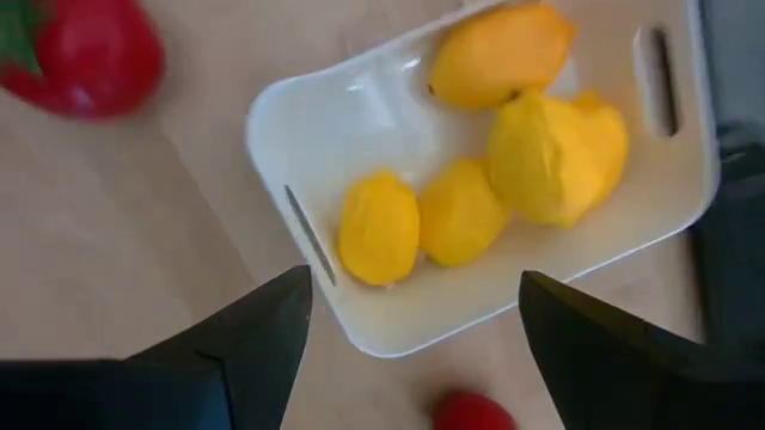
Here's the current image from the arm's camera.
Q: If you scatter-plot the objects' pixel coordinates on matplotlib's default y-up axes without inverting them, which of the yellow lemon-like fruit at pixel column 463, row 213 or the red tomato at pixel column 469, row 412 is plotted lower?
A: The yellow lemon-like fruit.
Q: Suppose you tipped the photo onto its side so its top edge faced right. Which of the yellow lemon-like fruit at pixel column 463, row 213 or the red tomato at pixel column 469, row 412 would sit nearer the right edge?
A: The yellow lemon-like fruit.
